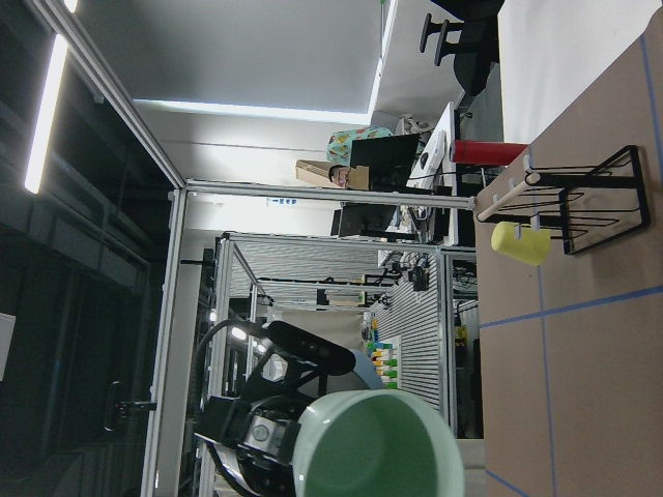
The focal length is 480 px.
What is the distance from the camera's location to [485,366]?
1.367m

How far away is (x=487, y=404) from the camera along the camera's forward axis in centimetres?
133.8

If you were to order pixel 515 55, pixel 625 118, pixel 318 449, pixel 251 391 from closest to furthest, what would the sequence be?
1. pixel 318 449
2. pixel 251 391
3. pixel 625 118
4. pixel 515 55

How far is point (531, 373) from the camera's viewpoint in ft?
3.533

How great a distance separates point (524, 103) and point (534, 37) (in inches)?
7.06

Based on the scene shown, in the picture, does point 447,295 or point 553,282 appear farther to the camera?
point 447,295

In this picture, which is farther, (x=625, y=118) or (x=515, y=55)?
(x=515, y=55)

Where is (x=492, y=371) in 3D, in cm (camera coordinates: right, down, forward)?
(44.1, 34.2, 131.1)

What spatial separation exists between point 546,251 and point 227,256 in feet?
4.950

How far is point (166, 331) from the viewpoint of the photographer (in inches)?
54.86

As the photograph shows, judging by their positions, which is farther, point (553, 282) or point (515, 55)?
point (515, 55)

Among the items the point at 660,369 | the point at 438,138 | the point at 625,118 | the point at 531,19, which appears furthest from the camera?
the point at 438,138

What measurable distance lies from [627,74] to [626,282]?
1.118ft

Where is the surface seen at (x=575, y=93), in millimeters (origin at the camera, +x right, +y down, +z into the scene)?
(576, -362, 1127)

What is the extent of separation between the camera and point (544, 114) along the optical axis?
127.8cm

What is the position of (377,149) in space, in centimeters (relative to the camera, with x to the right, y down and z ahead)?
(21.2, -45.1, 221.9)

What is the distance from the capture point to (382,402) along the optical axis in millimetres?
253

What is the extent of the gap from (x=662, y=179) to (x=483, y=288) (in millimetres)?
753

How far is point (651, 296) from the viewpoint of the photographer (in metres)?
0.703

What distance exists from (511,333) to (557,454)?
0.312m

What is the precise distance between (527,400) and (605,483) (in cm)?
30.1

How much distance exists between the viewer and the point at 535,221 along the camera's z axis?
0.750 meters

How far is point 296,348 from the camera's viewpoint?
41.1 cm
